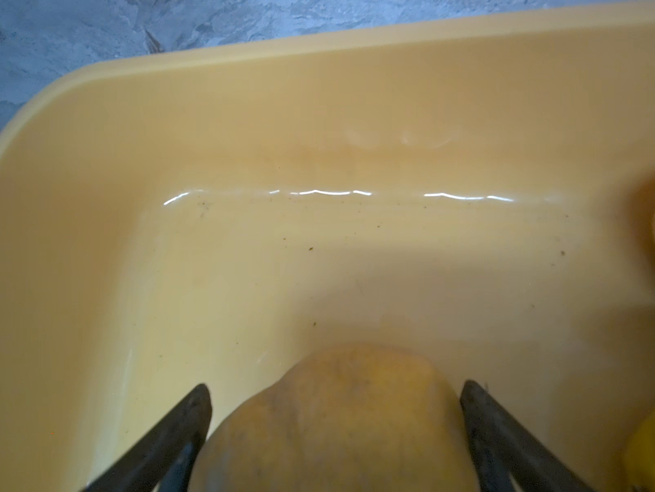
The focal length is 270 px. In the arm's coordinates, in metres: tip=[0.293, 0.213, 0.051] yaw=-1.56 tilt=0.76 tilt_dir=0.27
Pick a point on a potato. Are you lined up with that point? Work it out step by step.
Potato: at (334, 426)
Spot straight below the gripper: (338, 399)
Error right in the image ~ 0.005 m
Error up in the image ~ -0.001 m
Image right, in the arm's axes = (cos(yaw), sin(yaw)) = (cos(-1.56), sin(-1.56)) = (0.011, -1.000)
Image up, in the arm's axes = (-sin(yaw), cos(yaw)) = (1.000, 0.011)
Move = error right * image right + error up * image up = 0.005 * (0.011, -1.000) + (-0.001) * (1.000, 0.011) = (-0.001, -0.005) m
New position = tip + move = (0.293, 0.213) + (-0.001, -0.005) = (0.292, 0.208) m
Distance to move = sqrt((-0.001)**2 + (-0.005)**2) = 0.005 m
Lined up (within 0.02 m)? 0.005 < 0.02, so yes
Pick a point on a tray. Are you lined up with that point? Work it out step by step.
Tray: at (256, 128)
Spot straight below the gripper: (338, 399)
Error right in the image ~ -0.038 m
Error up in the image ~ 0.103 m
Image right, in the arm's axes = (cos(yaw), sin(yaw)) = (cos(-1.56), sin(-1.56)) = (0.011, -1.000)
Image up, in the arm's axes = (-sin(yaw), cos(yaw)) = (1.000, 0.011)
Move = error right * image right + error up * image up = -0.038 * (0.011, -1.000) + 0.103 * (1.000, 0.011) = (0.103, 0.039) m
New position = tip + move = (0.293, 0.213) + (0.103, 0.039) = (0.396, 0.252) m
Distance to move = sqrt(0.103**2 + 0.039**2) = 0.110 m
Lined up (within 0.02 m)? 0.110 >= 0.02, so no
